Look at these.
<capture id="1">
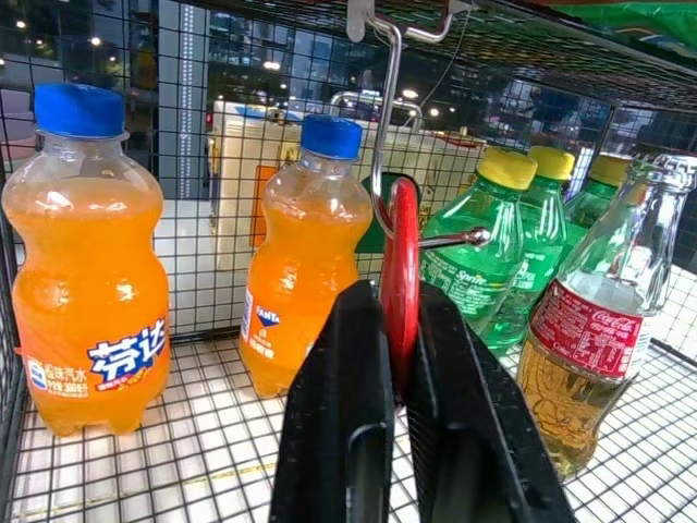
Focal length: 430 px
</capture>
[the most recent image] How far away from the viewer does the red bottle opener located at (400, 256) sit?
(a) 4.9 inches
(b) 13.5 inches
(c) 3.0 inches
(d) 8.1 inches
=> (c)
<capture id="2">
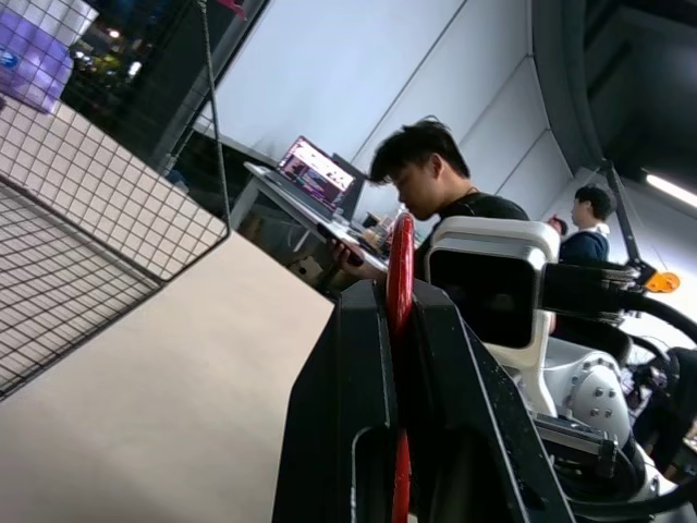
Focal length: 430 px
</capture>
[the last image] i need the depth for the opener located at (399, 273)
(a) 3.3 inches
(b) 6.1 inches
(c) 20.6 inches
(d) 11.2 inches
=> (a)
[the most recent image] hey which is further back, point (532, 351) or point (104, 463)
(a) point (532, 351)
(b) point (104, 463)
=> (b)
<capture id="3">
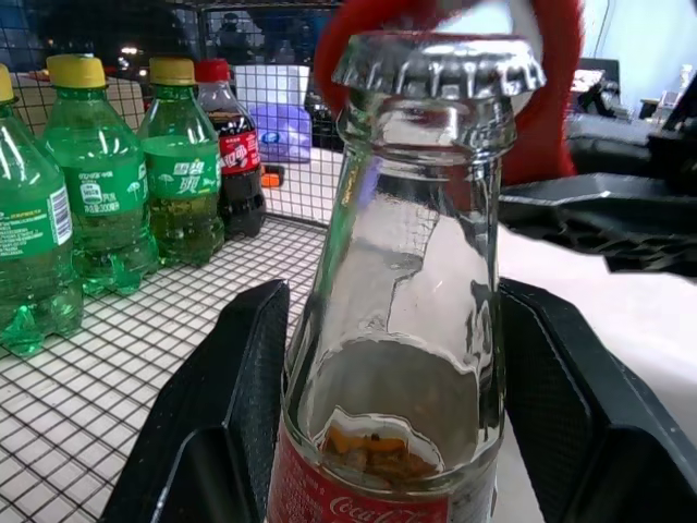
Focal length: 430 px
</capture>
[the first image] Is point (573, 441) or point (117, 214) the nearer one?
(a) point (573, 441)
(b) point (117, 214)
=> (b)
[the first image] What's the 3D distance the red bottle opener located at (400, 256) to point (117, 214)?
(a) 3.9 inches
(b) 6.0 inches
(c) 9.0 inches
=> (b)
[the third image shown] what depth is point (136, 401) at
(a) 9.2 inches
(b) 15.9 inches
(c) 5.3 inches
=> (a)
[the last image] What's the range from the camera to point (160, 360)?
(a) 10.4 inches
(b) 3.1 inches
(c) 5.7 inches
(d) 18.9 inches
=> (a)
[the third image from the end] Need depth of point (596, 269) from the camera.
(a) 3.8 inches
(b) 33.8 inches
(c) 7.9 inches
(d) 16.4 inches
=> (c)
